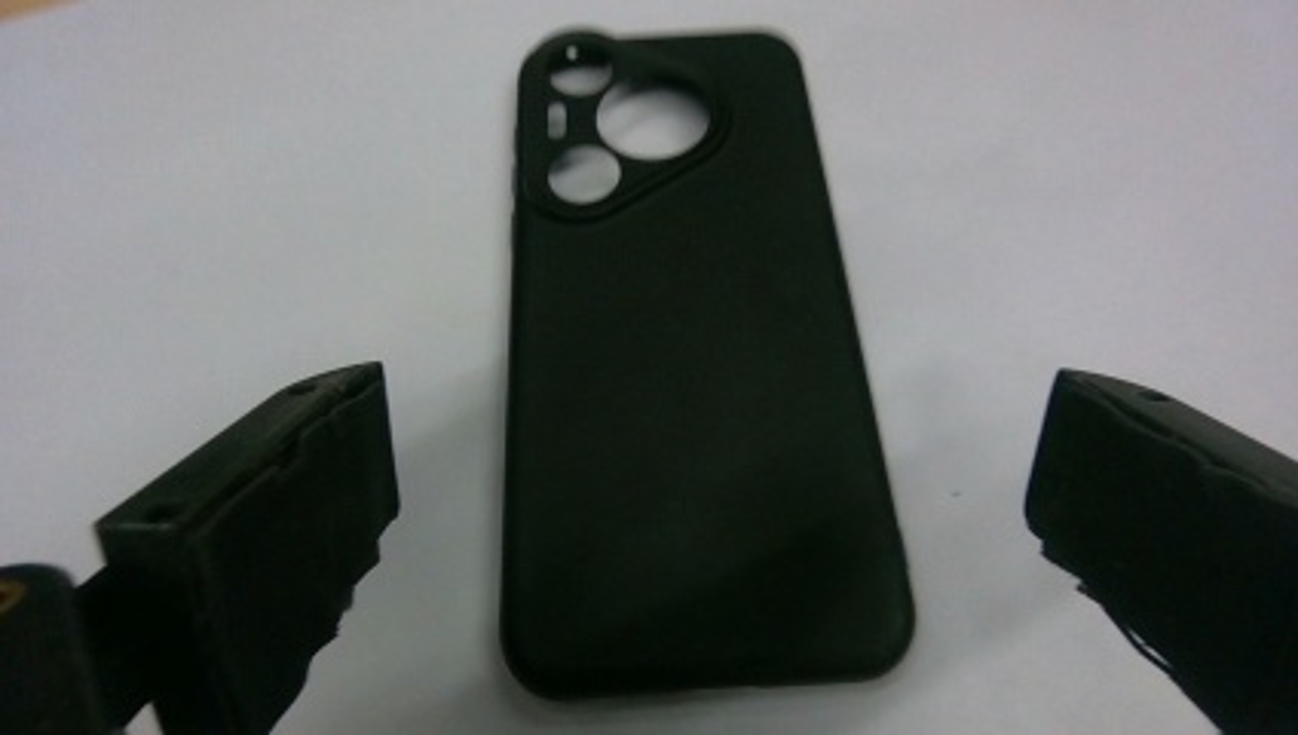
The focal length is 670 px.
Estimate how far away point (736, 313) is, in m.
0.144
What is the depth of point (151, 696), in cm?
6.1
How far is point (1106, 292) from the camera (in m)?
0.155
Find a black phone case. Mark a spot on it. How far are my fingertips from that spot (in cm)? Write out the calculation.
Where the fingertips would meet: pixel (705, 412), depth ≈ 11.4 cm
Black phone case: pixel (705, 558), depth ≈ 12.4 cm
Forward = object depth − fingertip depth = 12.4 − 11.4 = 1.0 cm
Right of the fingertips ≈ 0.1 cm
Down from the fingertips ≈ 2.8 cm
Straight-line distance = √(forward² + right² + down²) = √(1.0² + 0.1² + 2.8²) = 3.0 cm
